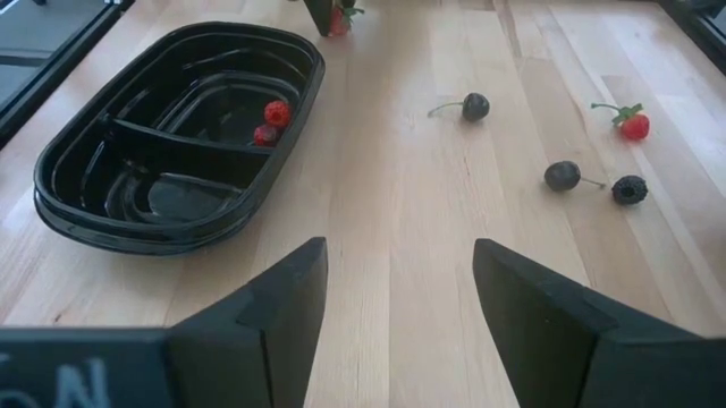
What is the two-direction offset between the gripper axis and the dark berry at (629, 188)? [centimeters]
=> right: 20.4 cm; down: 3.5 cm
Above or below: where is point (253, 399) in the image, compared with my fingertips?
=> below
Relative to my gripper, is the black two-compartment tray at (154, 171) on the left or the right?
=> left
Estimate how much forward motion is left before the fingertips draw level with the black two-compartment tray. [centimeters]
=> 18.0 cm
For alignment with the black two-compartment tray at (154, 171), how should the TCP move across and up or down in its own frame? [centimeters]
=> left: 17.4 cm; down: 2.0 cm
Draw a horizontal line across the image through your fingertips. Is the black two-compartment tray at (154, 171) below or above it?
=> above
